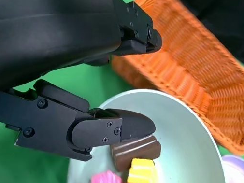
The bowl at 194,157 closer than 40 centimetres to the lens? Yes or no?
yes
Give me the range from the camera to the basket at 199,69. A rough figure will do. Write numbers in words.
forty-one centimetres
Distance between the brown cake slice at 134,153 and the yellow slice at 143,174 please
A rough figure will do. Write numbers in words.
three centimetres
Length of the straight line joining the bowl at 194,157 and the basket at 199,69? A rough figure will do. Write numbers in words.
twenty-one centimetres
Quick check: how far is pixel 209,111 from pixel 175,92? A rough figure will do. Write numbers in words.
sixteen centimetres
